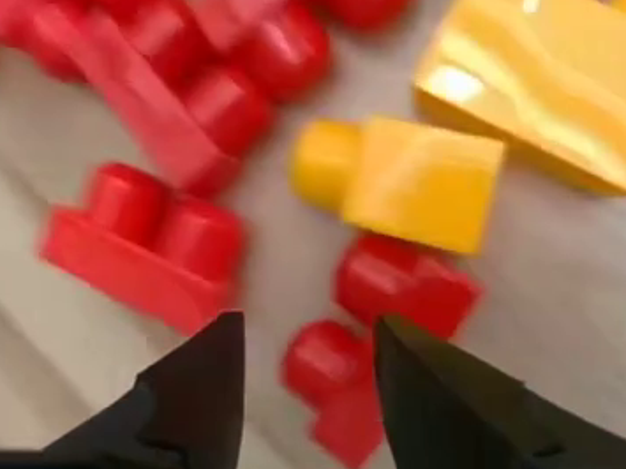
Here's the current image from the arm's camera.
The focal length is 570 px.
### Relative to pixel x=471, y=381, how far back does pixel x=244, y=443 sit?
13.0 cm

### Relative to pixel x=6, y=455, how far back does pixel x=376, y=265 sit?
13.6 cm

### distance camera pixel x=469, y=175
15.7 cm

### how far pixel x=469, y=175 from pixel x=6, y=455
14.0 cm

### Taking depth into account, what's the distance between pixel x=376, y=265 and pixel x=471, y=381?
9.2 cm

